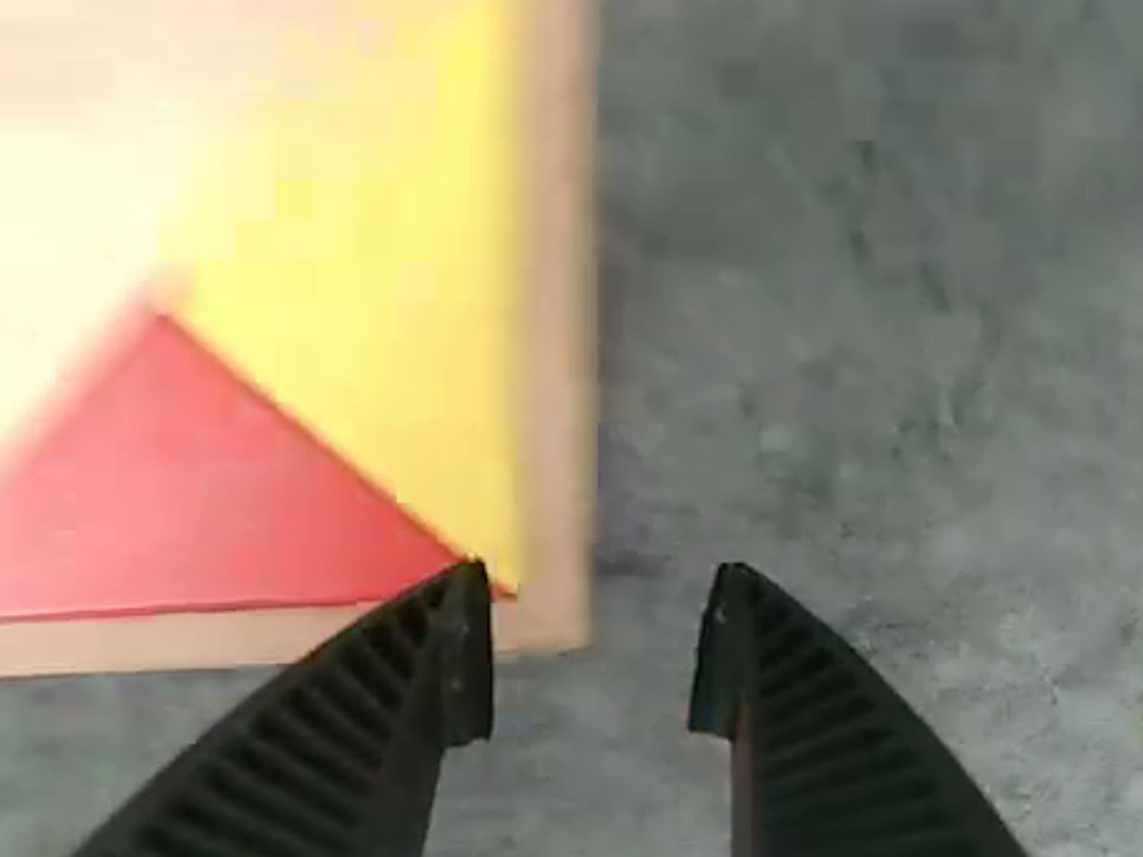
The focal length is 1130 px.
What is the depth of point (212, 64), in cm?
16.0
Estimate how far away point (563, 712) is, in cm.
19.3
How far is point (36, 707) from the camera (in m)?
0.187
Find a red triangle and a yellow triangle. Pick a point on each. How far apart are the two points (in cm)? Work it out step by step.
Red triangle: at (169, 496), depth ≈ 17.8 cm
Yellow triangle: at (352, 234), depth ≈ 16.8 cm
Offset across the image ≈ 5.0 cm
Depth offset = 17.8 - 16.8 = 1.0 cm
Distance = √(offset across the image² + depth offset²) = √(5.0² + 1.0²) = 5.1 cm
